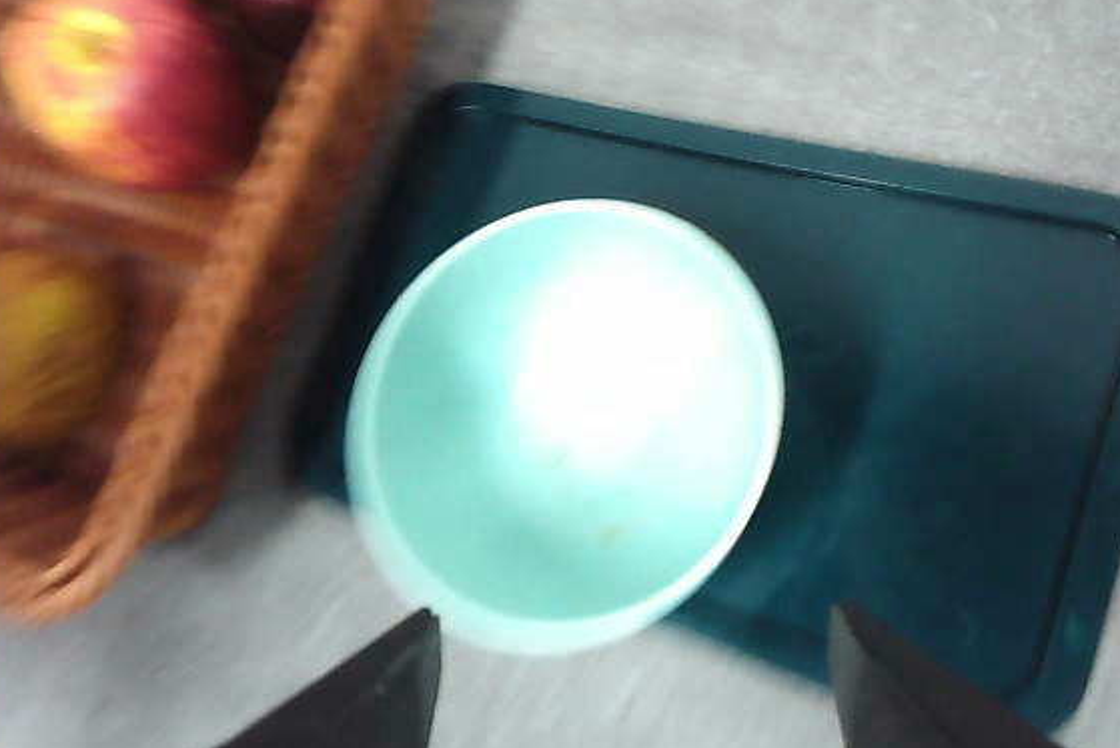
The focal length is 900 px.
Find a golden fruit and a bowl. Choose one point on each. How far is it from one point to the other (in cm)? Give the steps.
Golden fruit: at (45, 341), depth ≈ 30.9 cm
Bowl: at (566, 424), depth ≈ 30.4 cm
Difference in the image plane ≈ 17.9 cm
Depth difference = 30.9 - 30.4 = 0.5 cm
Distance = √(difference in the image plane² + depth difference²) = √(17.9² + 0.5²) = 17.9 cm
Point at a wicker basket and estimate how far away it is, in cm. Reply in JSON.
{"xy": [237, 341], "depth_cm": 30.4}
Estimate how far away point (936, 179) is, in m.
0.28
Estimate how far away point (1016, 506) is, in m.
0.26
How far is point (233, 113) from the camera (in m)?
0.33
